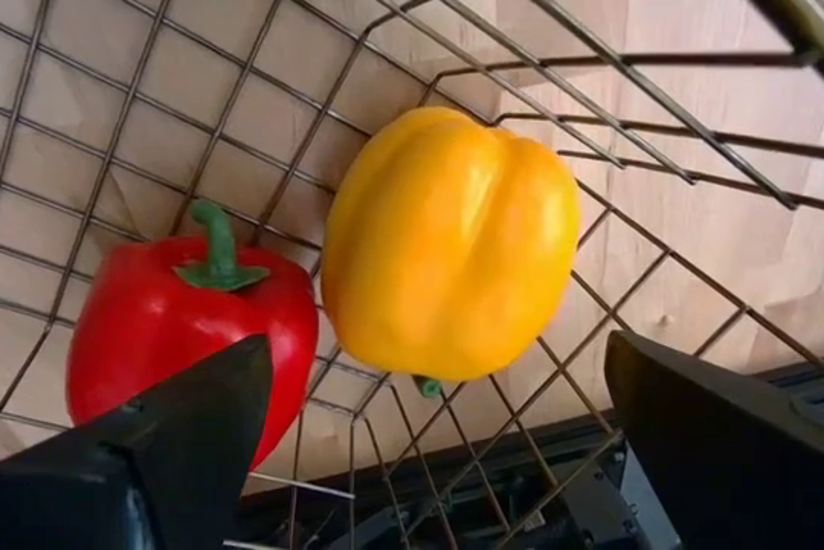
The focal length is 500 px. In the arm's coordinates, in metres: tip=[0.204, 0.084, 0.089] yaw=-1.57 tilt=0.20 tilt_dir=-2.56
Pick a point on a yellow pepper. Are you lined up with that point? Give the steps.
Yellow pepper: pixel (450, 242)
Spot straight below the gripper: (415, 287)
Gap right in the picture ~ 0.010 m
Gap up in the picture ~ 0.012 m
Picture right, in the arm's axes = (cos(yaw), sin(yaw)) = (cos(-1.57), sin(-1.57)) = (0.001, -1.000)
Picture up, in the arm's axes = (-sin(yaw), cos(yaw)) = (1.000, 0.001)
Move = gap right * picture right + gap up * picture up = 0.010 * (0.001, -1.000) + 0.012 * (1.000, 0.001) = (0.012, -0.010) m
Goal = tip + move = (0.204, 0.084) + (0.012, -0.010) = (0.216, 0.074) m
Distance to move = sqrt(0.012**2 + (-0.010)**2) = 0.016 m
Lined up (within 0.02 m)? 0.016 < 0.02, so yes
